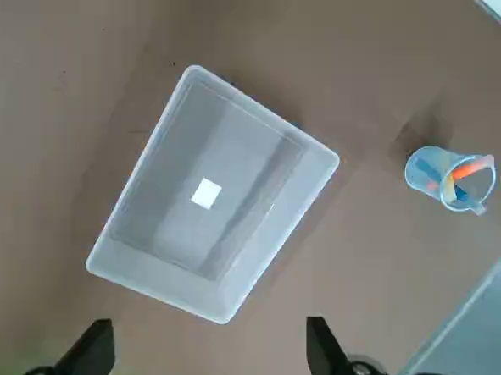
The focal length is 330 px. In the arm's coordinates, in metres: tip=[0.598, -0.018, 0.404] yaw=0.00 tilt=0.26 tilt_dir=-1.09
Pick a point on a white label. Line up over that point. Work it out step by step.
White label: at (206, 192)
Spot straight below the gripper: (195, 154)
Error right in the image ≈ 0.016 m
Error up in the image ≈ -0.066 m
Image right, in the arm's axes = (cos(yaw), sin(yaw)) = (cos(0.00), sin(0.00)) = (1.000, 0.000)
Image up, in the arm's axes = (-sin(yaw), cos(yaw)) = (0.000, 1.000)
Move = error right × image right + error up × image up = 0.016 × (1.000, 0.000) + (-0.066) × (0.000, 1.000) = (0.016, -0.066) m
New position = tip + move = (0.598, -0.018) + (0.016, -0.066) = (0.614, -0.084) m
Length of the move = √(0.016² + (-0.066)²) = 0.068 m
Lined up before moving (within 0.02 m)? 0.068 ≥ 0.02, so no
